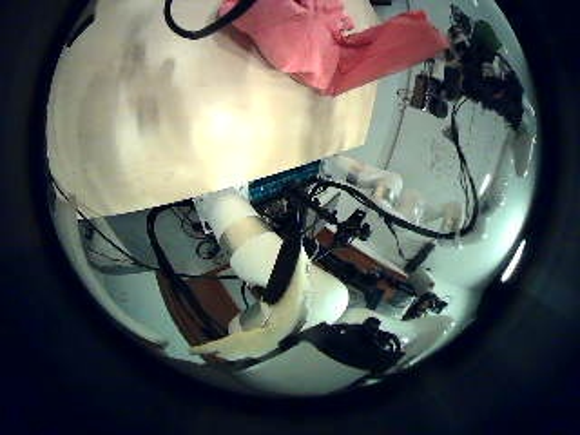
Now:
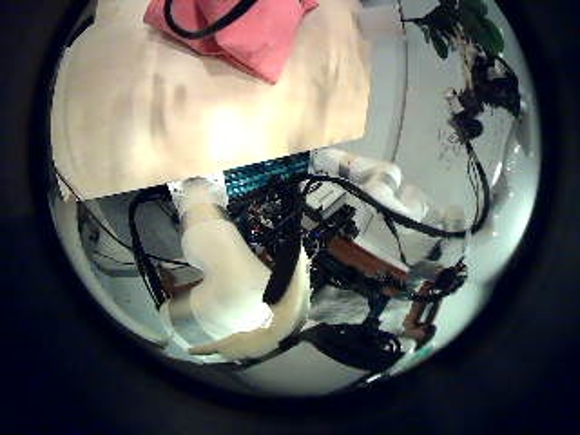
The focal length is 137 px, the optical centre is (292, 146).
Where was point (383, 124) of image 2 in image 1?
[380, 130]
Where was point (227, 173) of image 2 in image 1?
[251, 182]
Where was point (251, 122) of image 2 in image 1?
[282, 134]
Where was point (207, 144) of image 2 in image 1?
[242, 156]
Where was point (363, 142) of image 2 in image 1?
[360, 146]
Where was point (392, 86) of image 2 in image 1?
[392, 95]
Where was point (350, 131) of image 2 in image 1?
[355, 139]
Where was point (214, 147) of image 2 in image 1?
[248, 159]
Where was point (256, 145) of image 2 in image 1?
[283, 156]
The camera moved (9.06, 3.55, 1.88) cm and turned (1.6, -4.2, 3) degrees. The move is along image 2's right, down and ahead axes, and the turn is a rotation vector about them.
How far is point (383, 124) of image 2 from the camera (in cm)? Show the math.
In image 1: (380, 130)
Lens distortion: too large to triangulate
Estimated depth ~ 101.7 cm
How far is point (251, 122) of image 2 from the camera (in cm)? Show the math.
In image 1: (282, 134)
Lens distortion: small
Without the rotation = (282, 134) rotated by (-1.6, 4.2, -3) degrees = (292, 138)
Shift in x = 292 - 251 = 41 px
Pixels from centre = 292 - 292 = 0 px
Depth = (focal length * move right - pixels from centre * move ahead) / shift = (137 * 9.06 - 0 * 1.88) / 41 = (1241.22 - 0) / 41 = 1241.22 / 41 = 30.3 cm
